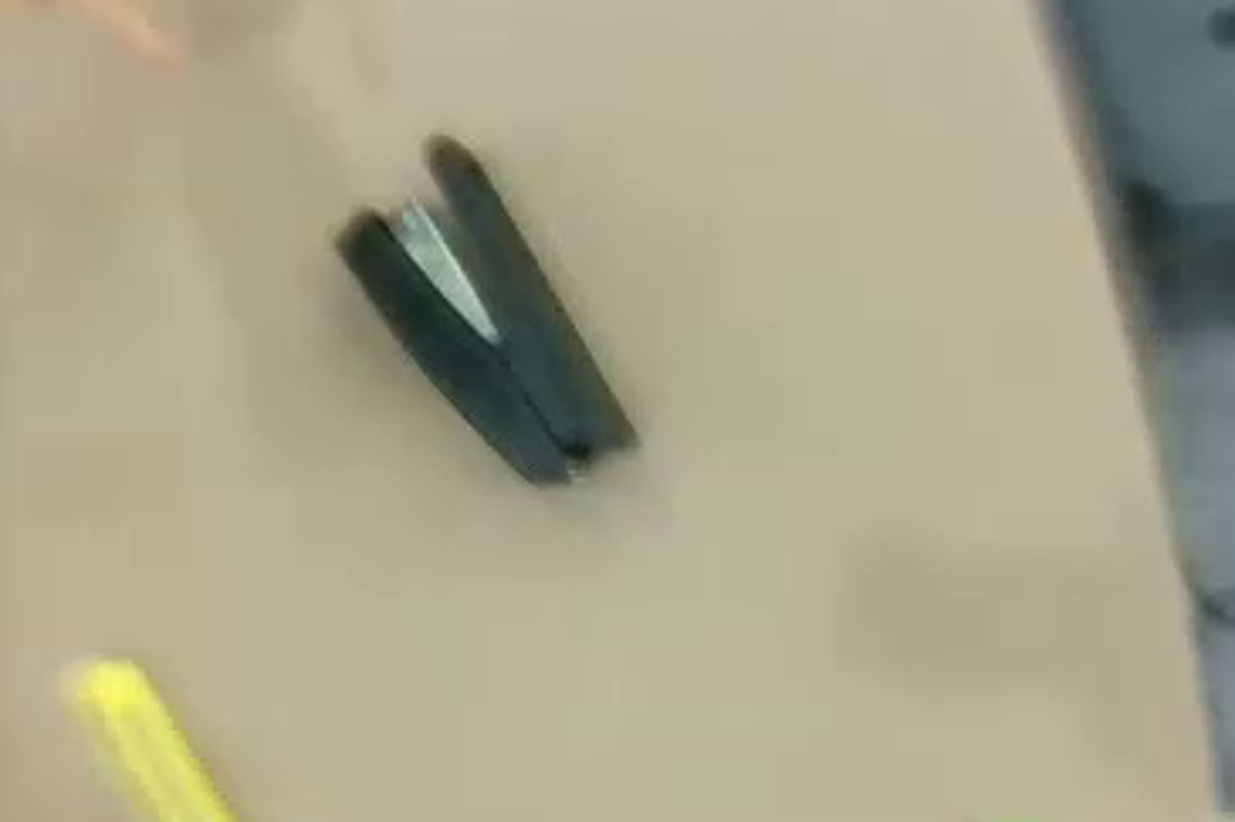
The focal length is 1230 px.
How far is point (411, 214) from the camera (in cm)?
39.9
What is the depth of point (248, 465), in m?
0.434
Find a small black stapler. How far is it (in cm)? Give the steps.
Position in the image: (451, 275)
Opposite edges: (421, 364), (545, 281)
Size in the image = sqrt((545 - 421)**2 + (364 - 281)**2) = 149 px
Physical size ~ 4.9 cm
Distance from the camera = focal length * physical size / size in the image = 1230 * 4.9 / 149 = 40.4 cm
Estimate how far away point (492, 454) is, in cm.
41.4
